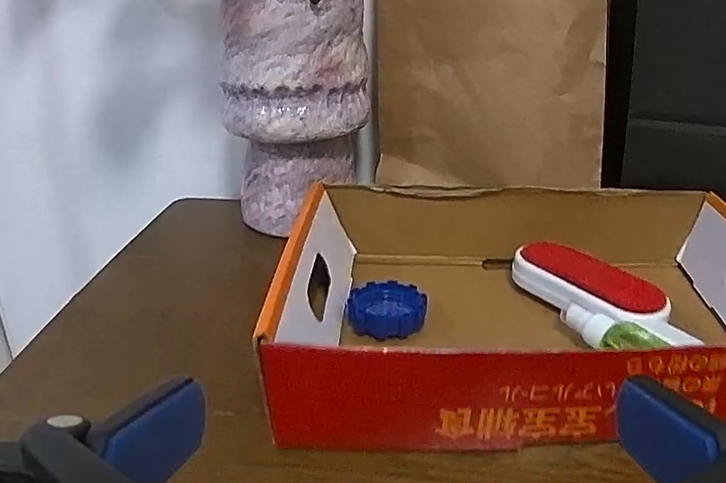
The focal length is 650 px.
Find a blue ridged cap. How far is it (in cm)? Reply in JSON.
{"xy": [386, 309], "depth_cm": 42.7}
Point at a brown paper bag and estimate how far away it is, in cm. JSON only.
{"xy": [490, 60], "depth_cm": 54.1}
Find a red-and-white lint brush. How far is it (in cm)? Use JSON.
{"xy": [590, 292], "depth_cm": 43.4}
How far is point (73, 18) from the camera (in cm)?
62.5
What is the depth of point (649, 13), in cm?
47.2
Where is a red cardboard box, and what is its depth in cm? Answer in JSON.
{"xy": [547, 399], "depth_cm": 31.0}
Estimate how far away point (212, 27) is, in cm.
61.8
